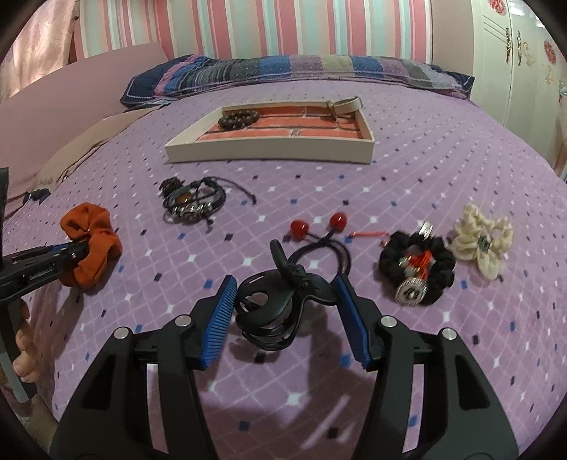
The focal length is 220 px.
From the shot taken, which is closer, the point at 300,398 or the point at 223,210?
the point at 300,398

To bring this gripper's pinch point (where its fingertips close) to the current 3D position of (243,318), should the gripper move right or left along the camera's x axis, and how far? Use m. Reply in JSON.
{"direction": "left", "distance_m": 0.019}

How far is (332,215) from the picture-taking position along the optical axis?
0.19 m

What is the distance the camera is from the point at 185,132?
1.202 feet

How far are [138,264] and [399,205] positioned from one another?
0.27 m

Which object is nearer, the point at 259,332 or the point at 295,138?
the point at 259,332

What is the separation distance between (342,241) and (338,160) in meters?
0.14

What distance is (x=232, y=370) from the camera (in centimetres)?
11.4

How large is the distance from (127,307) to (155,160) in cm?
31.2

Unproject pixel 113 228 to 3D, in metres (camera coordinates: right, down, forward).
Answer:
(-0.218, 0.004, 0.220)

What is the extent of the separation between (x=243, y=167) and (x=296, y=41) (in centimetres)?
161.9

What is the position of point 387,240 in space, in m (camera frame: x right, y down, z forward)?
(0.091, 0.013, 0.174)

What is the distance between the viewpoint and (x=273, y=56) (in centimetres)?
96.1

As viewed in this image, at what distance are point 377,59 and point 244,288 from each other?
1.32 meters

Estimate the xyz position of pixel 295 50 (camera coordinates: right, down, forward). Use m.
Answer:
(0.093, -1.340, 1.277)

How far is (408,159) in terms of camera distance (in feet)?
0.93

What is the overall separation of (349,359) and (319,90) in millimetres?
809

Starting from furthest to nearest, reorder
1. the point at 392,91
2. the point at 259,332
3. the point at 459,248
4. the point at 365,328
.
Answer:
the point at 392,91 → the point at 459,248 → the point at 259,332 → the point at 365,328

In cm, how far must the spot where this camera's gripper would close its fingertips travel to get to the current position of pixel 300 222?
6.8

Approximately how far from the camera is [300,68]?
896mm

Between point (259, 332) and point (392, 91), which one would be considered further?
point (392, 91)

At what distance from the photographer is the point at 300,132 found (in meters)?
0.37

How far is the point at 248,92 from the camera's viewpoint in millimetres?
752

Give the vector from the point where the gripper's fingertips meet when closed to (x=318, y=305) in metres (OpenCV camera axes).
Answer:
(0.023, 0.018, 0.012)

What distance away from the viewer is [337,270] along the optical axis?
159mm

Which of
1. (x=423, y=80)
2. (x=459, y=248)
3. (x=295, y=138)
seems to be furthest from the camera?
(x=423, y=80)

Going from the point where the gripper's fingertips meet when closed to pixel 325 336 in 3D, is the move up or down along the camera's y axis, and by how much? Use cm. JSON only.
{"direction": "down", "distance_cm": 3.4}
